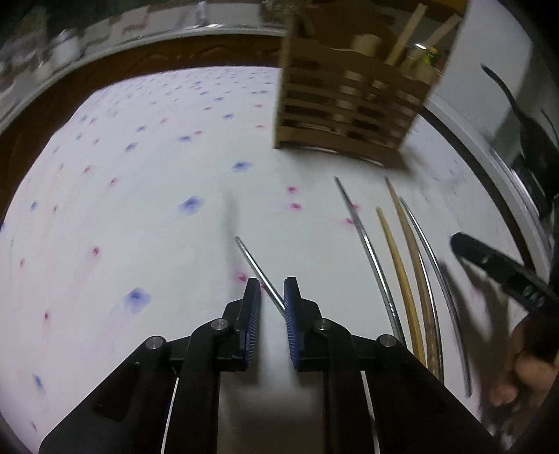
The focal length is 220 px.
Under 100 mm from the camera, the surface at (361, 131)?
No
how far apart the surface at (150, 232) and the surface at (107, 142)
Roughly 161 mm
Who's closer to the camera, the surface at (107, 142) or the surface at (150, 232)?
The surface at (150, 232)
